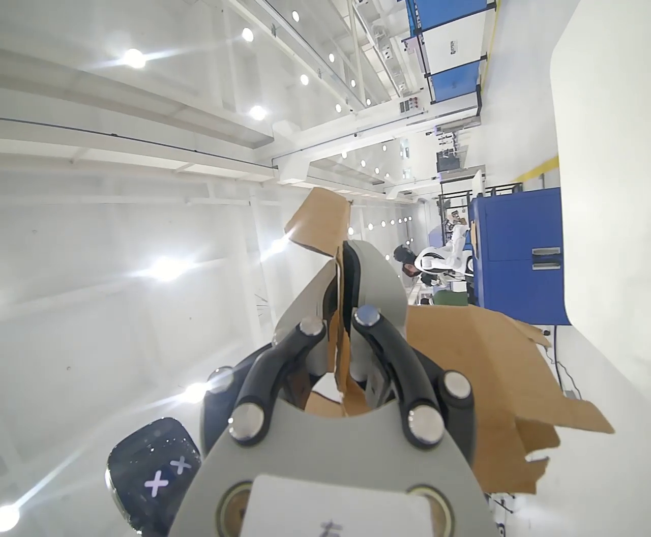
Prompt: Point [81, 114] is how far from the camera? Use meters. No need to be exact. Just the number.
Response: 2.73

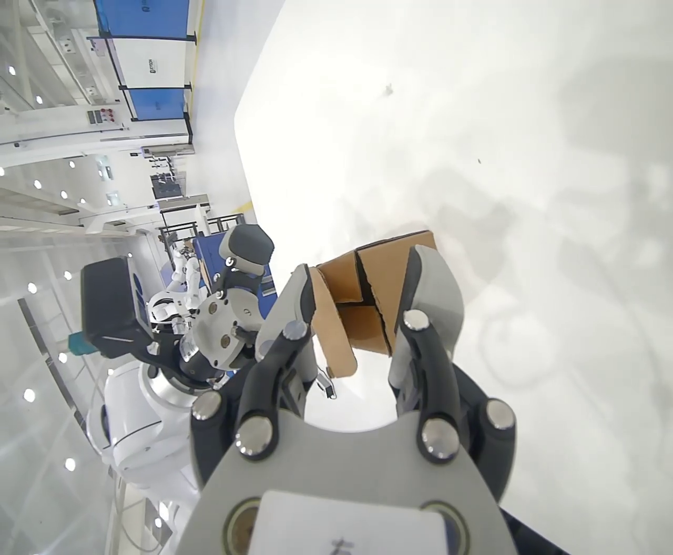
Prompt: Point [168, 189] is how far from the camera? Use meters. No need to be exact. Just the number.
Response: 5.19

